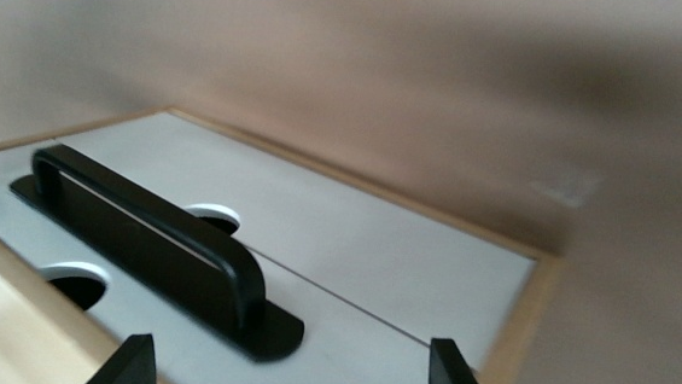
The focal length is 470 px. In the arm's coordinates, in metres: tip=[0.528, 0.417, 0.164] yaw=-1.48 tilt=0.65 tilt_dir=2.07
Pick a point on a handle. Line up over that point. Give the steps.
Handle: at (164, 262)
Spot straight below the gripper: (458, 195)
Error right in the image: about -0.097 m
Error up in the image: about -0.007 m
Image right, in the arm's axes = (cos(yaw), sin(yaw)) = (cos(-1.48), sin(-1.48)) = (0.091, -0.996)
Image up, in the arm's axes = (-sin(yaw), cos(yaw)) = (0.996, 0.091)
Move = error right * image right + error up * image up = -0.097 * (0.091, -0.996) + (-0.007) * (0.996, 0.091) = (-0.016, 0.096) m
Target = tip + move = (0.528, 0.417) + (-0.016, 0.096) = (0.512, 0.513) m
Distance to move = sqrt((-0.016)^2 + 0.096^2) = 0.097 m
Lined up already (within 0.02 m)? 0.097 >= 0.02, so no
